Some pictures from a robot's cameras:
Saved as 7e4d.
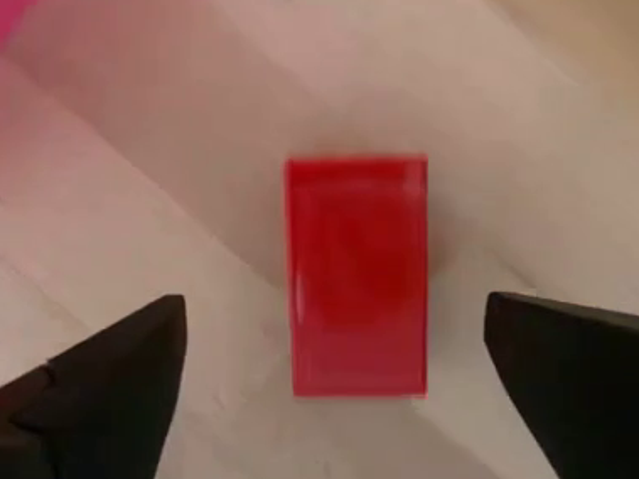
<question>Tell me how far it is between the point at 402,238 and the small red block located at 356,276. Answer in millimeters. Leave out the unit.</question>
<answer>14</answer>
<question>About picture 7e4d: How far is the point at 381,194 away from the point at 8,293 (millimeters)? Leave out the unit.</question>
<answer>112</answer>
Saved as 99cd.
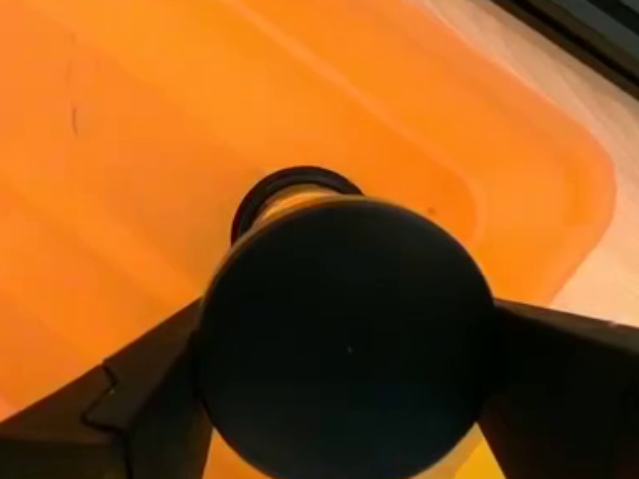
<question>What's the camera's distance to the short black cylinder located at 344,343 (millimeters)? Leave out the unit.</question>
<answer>74</answer>
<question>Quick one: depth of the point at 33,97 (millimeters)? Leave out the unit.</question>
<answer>198</answer>
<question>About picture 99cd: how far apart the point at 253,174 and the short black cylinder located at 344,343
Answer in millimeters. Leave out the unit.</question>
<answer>133</answer>
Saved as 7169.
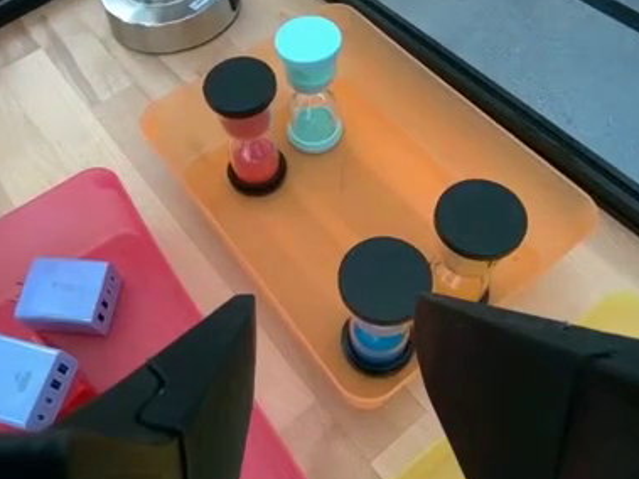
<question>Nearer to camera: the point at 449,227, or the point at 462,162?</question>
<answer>point at 449,227</answer>
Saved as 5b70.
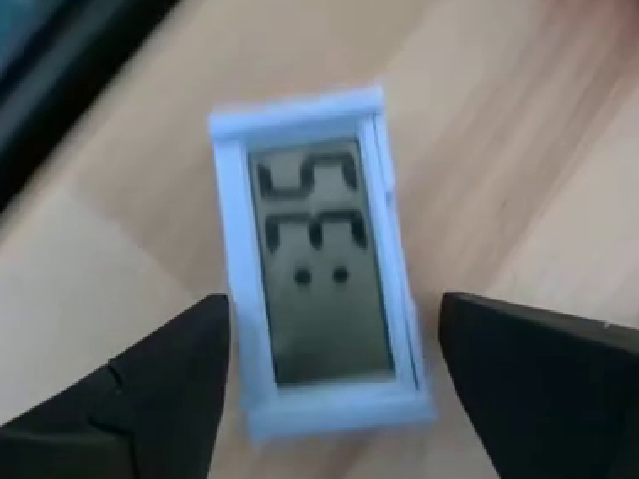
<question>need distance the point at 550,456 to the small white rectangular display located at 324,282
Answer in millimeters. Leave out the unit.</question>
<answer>47</answer>
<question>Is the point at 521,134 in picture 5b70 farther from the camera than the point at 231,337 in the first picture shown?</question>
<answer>nope</answer>
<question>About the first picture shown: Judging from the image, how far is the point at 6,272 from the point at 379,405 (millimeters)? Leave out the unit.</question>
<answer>115</answer>
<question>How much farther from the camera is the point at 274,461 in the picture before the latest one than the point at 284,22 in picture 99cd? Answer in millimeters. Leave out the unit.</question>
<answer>129</answer>
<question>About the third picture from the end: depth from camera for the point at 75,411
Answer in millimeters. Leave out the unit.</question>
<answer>62</answer>
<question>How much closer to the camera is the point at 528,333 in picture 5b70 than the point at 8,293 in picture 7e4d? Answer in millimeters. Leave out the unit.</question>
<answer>76</answer>
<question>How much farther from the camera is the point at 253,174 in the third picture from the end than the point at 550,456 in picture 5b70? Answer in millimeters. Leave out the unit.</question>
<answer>125</answer>
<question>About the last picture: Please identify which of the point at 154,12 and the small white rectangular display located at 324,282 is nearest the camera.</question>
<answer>small white rectangular display located at 324,282</answer>
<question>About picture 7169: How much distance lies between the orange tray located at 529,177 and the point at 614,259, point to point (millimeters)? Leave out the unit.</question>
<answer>79</answer>
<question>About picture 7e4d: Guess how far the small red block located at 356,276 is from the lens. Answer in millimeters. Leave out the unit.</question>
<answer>136</answer>
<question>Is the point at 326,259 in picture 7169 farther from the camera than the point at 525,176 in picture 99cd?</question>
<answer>yep</answer>
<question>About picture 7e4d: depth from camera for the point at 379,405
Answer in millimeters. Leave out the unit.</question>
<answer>157</answer>
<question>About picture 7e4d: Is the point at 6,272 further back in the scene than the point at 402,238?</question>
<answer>yep</answer>
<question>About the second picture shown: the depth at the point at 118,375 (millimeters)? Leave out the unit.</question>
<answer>71</answer>
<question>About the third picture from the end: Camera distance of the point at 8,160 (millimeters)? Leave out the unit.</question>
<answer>197</answer>
